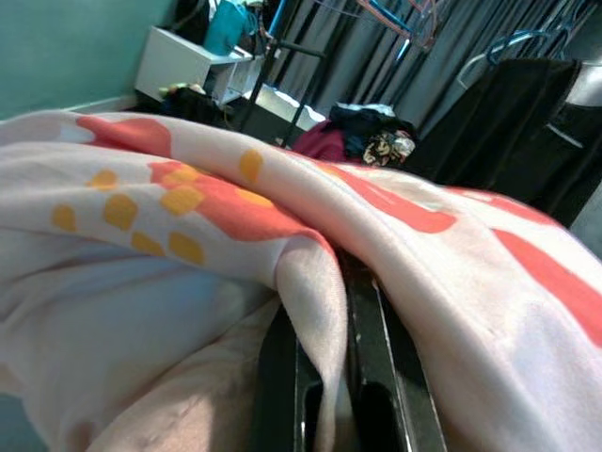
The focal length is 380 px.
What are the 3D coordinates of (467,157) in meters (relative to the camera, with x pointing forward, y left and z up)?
(0.688, -0.295, 0.121)

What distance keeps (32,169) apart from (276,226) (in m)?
0.071

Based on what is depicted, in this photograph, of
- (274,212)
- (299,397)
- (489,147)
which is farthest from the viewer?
(489,147)

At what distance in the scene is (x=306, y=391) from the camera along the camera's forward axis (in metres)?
0.062

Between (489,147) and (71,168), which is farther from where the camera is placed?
(489,147)

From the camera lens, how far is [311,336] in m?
0.066

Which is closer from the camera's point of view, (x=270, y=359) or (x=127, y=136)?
(x=270, y=359)

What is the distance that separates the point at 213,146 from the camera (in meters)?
0.100

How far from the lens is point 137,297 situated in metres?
0.093

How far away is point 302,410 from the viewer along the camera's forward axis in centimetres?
5.9

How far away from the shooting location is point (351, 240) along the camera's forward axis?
0.082 meters

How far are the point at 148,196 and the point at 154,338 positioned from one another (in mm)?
34

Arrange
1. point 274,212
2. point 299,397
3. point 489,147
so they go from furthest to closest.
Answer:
point 489,147
point 274,212
point 299,397

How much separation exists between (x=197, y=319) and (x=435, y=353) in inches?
2.05

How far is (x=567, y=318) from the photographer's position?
9.4cm

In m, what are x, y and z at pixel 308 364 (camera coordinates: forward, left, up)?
(0.065, -0.001, -0.024)

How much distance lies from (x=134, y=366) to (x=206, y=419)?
0.102ft

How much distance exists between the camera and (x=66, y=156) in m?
0.100

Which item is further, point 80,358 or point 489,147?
point 489,147

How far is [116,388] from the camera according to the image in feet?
0.296

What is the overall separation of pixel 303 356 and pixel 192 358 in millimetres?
32

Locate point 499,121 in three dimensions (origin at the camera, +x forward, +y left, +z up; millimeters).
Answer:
(664, -341, 181)
